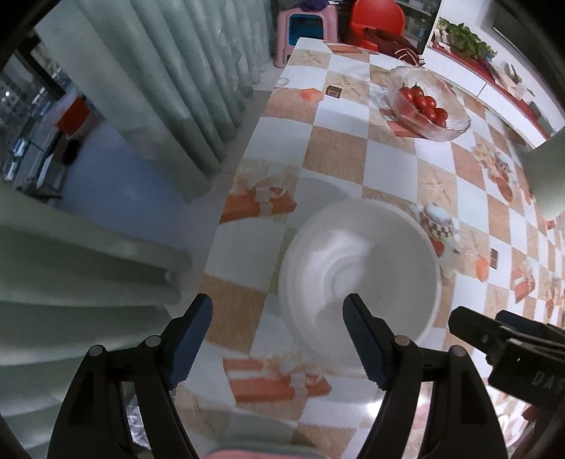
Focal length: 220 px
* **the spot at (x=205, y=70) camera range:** 0.501 metres
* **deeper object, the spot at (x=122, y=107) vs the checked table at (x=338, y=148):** the spot at (x=122, y=107)
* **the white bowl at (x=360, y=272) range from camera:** 0.202 metres
